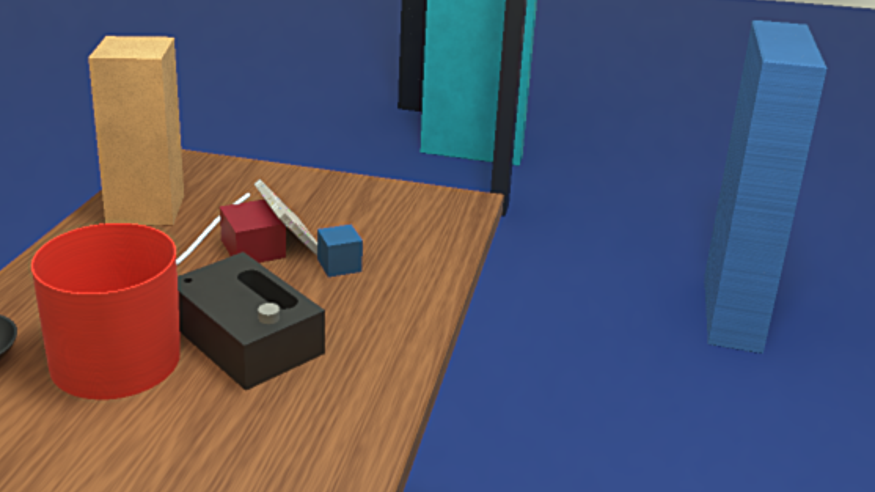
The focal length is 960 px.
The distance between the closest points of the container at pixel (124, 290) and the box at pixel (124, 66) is 21 centimeters.
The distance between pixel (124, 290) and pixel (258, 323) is 13 centimeters.
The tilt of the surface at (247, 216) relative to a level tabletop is 0°.
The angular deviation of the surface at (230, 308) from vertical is 90°.
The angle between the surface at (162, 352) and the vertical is 2°.
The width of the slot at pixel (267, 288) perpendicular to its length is 3 centimeters.
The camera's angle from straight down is 61°.
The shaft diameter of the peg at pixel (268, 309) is 2 centimeters.
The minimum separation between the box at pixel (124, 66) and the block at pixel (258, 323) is 18 centimeters.
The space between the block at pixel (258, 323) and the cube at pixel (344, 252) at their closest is 9 centimeters.
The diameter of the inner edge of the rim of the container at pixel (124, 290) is 13 centimeters.
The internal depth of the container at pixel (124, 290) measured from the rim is 11 centimeters.
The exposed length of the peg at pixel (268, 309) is 1 centimeter.
